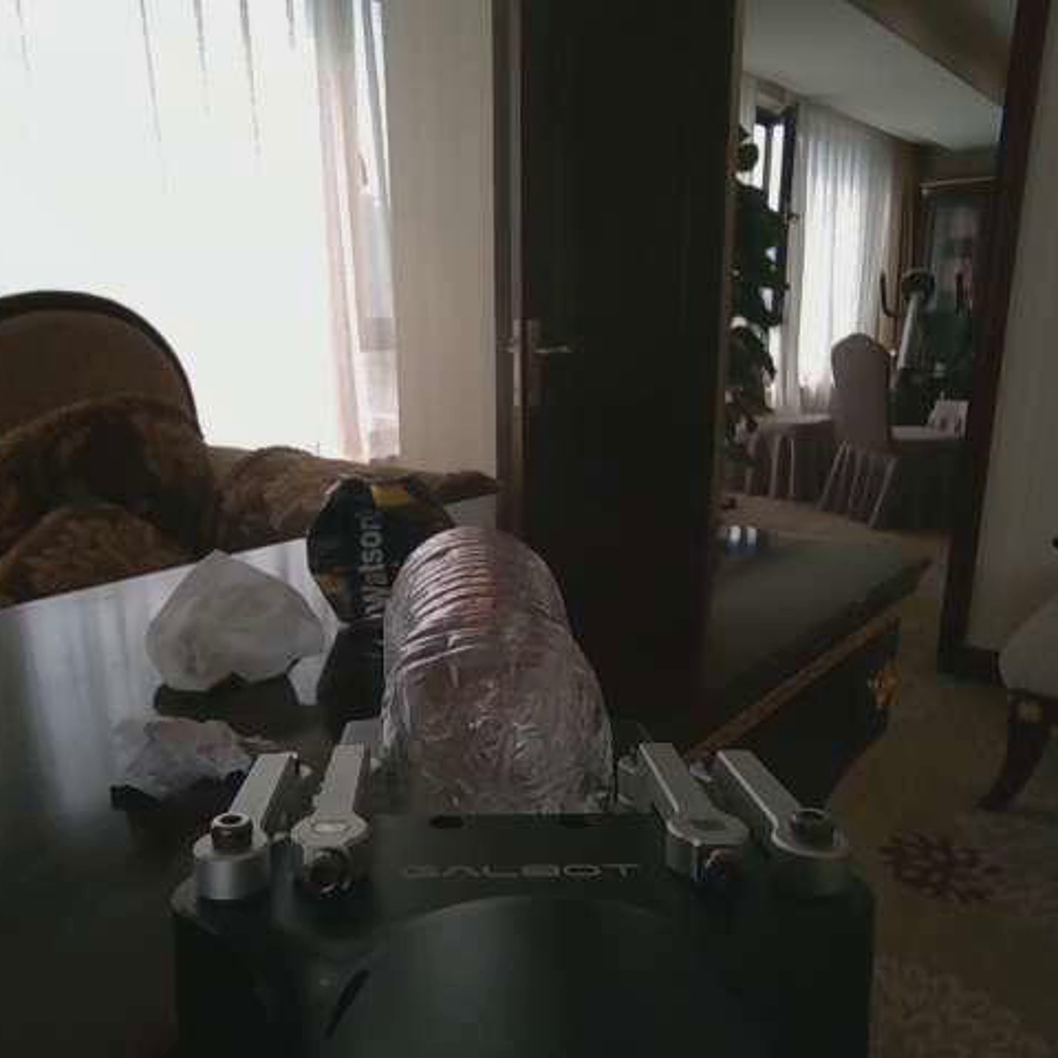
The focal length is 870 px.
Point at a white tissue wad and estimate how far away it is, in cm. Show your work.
Position in the image: (230, 622)
Edges: (155, 664), (290, 588)
Size in the image = sqrt((290 - 155)^2 + (664 - 588)^2) = 155 px
Actual size: about 8.4 cm
Depth = focal length * actual size / size in the image = 870 * 8.4 / 155 = 47.1 cm
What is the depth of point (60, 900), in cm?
30.2
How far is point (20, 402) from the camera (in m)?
1.699
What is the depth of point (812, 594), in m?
0.639
